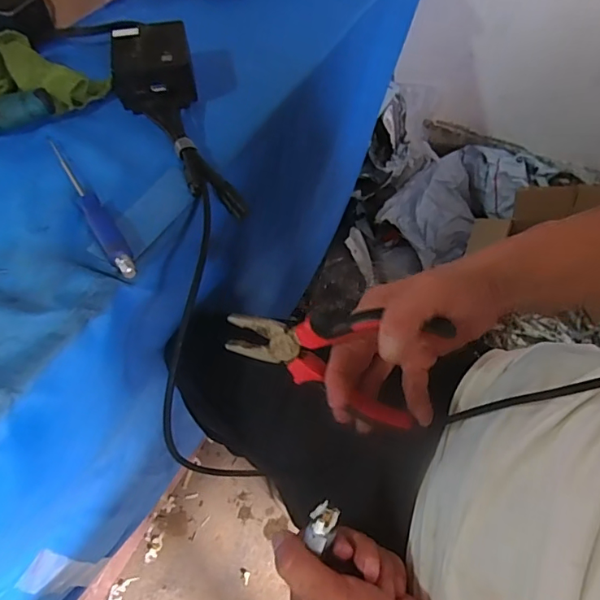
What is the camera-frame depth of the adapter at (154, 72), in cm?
48.9
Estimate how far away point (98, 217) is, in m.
0.409
